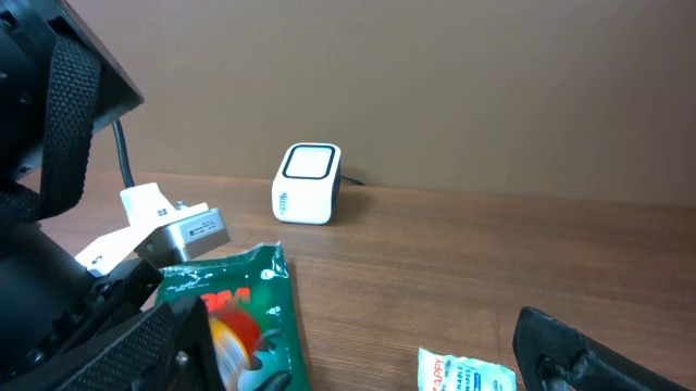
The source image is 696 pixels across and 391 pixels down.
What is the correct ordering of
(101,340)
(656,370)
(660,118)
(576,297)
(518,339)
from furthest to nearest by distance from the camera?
1. (660,118)
2. (576,297)
3. (656,370)
4. (518,339)
5. (101,340)

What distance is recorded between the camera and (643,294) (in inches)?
14.54

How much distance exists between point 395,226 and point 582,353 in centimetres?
44.2

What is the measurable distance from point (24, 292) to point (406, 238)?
40.3cm

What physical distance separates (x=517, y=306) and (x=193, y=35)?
2.049 ft

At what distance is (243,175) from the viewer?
2.276ft

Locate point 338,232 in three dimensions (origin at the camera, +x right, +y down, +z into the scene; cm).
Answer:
(-0.9, 5.5, 49.8)

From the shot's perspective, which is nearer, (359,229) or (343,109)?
(359,229)

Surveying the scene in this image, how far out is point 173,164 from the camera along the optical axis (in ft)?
2.356

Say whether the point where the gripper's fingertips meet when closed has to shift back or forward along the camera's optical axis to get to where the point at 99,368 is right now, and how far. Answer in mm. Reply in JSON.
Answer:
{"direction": "back", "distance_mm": 29}

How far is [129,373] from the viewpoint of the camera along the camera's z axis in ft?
0.248

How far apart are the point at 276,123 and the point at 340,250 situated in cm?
28.8

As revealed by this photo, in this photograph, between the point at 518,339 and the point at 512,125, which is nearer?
the point at 518,339

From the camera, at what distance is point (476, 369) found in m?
0.253

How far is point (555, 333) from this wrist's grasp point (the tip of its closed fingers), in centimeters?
5.0

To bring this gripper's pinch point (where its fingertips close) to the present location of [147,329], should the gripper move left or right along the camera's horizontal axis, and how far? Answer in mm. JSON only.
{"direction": "left", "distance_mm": 46}

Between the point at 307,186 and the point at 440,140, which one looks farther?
the point at 440,140

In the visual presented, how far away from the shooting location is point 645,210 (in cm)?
53.6

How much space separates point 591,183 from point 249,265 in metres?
0.537

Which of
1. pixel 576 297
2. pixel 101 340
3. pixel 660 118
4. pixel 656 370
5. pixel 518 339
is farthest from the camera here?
pixel 660 118

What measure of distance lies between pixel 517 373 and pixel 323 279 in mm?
210

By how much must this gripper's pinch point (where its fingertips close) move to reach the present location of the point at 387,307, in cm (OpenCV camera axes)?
(4.4, 8.2, 26.6)

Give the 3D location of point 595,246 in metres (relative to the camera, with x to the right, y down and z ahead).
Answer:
(0.324, 0.067, 0.453)

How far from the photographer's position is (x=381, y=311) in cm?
35.8

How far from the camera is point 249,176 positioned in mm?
692

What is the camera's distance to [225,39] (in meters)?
0.584

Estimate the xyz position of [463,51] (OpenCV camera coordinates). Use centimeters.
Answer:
(17.5, -21.0, 51.7)
